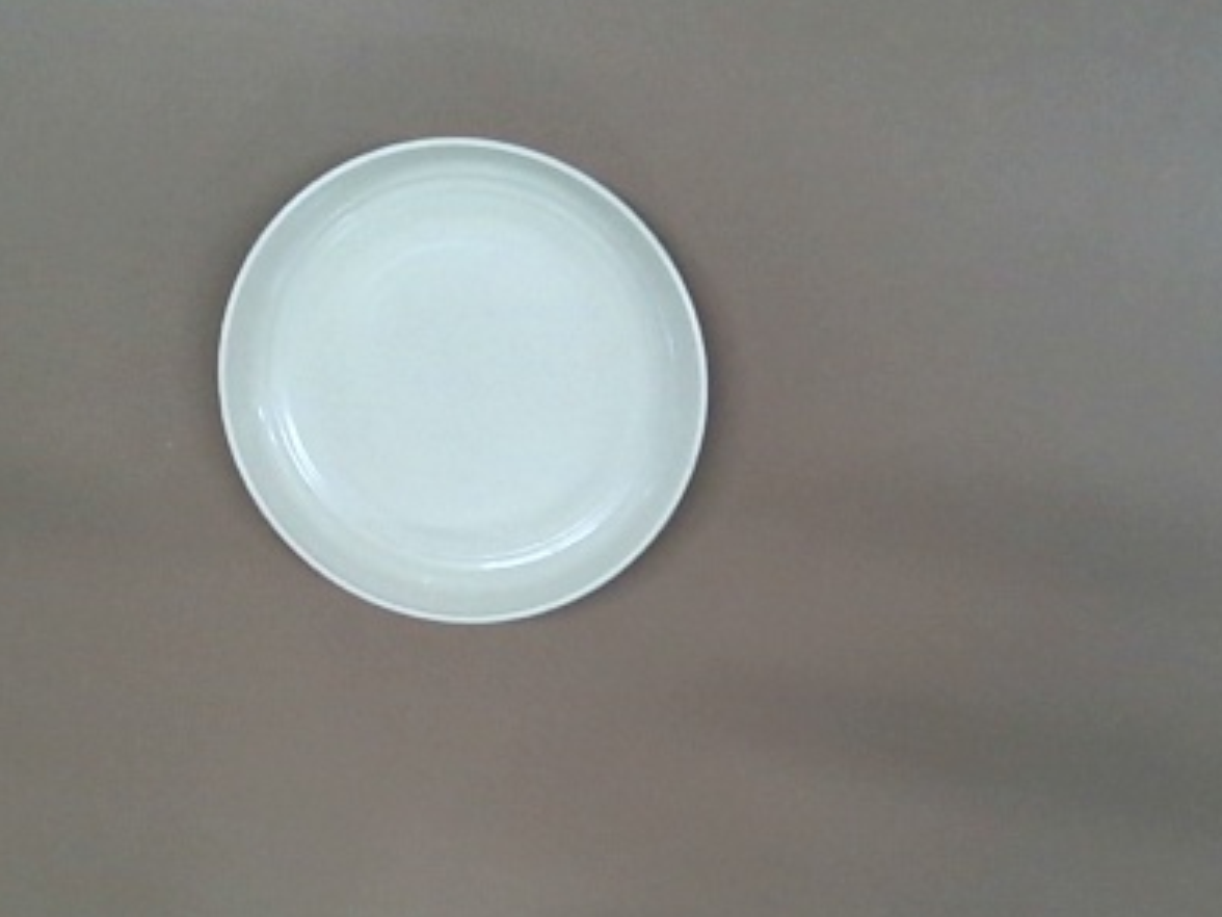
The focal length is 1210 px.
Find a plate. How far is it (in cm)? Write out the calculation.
Location: (459, 338)
Endpoints: (219, 380), (706, 380)
Apparent size = 706 - 219 = 487 px
True size: about 19.9 cm
Depth = focal length * true size / apparent size = 1210 * 19.9 / 487 = 49.4 cm
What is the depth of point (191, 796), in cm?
59.2
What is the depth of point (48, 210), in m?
0.501
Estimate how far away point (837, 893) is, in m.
0.585
